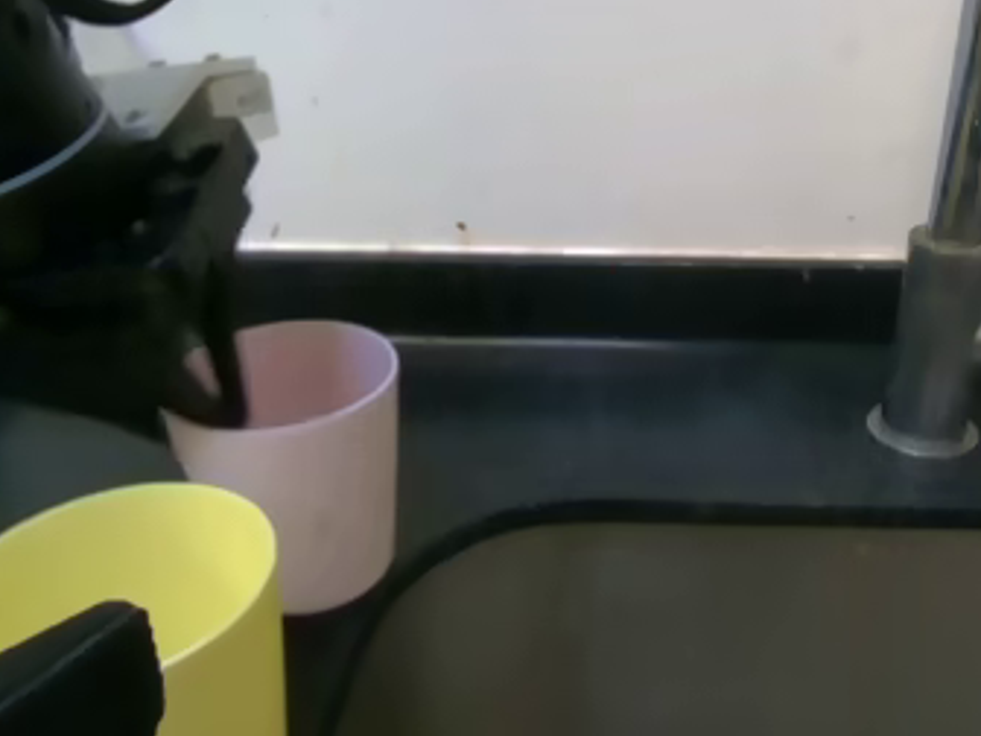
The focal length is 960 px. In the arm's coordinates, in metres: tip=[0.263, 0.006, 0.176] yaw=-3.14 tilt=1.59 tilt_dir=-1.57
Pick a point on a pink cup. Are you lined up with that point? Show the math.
Pink cup: at (313, 454)
Spot straight below the gripper: below the image
Error right in the image ≈ -0.106 m
Error up in the image ≈ 0.177 m
Image right, in the arm's axes = (cos(yaw), sin(yaw)) = (cos(-3.14), sin(-3.14)) = (-1.000, -0.002)
Image up, in the arm's axes = (-sin(yaw), cos(yaw)) = (0.002, -1.000)
Move = error right * image right + error up * image up = -0.106 * (-1.000, -0.002) + 0.177 * (0.002, -1.000) = (0.106, -0.177) m
New position = tip + move = (0.263, 0.006) + (0.106, -0.177) = (0.369, -0.171) m
Length of the move = sqrt(0.106^2 + (-0.177)^2) = 0.206 m
Lined up (within 0.02 m)? 0.206 >= 0.02, so no
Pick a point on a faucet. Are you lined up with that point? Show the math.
Faucet: at (967, 322)
Spot straight below the gripper: below the image
Error right in the image ≈ 0.135 m
Error up in the image ≈ 0.296 m
Image right, in the arm's axes = (cos(yaw), sin(yaw)) = (cos(-3.14), sin(-3.14)) = (-1.000, -0.002)
Image up, in the arm's axes = (-sin(yaw), cos(yaw)) = (0.002, -1.000)
Move = error right * image right + error up * image up = 0.135 * (-1.000, -0.002) + 0.296 * (0.002, -1.000) = (-0.134, -0.296) m
New position = tip + move = (0.263, 0.006) + (-0.134, -0.296) = (0.129, -0.290) m
Length of the move = sqrt((-0.134)^2 + (-0.296)^2) = 0.325 m
Lined up (within 0.02 m)? 0.325 >= 0.02, so no
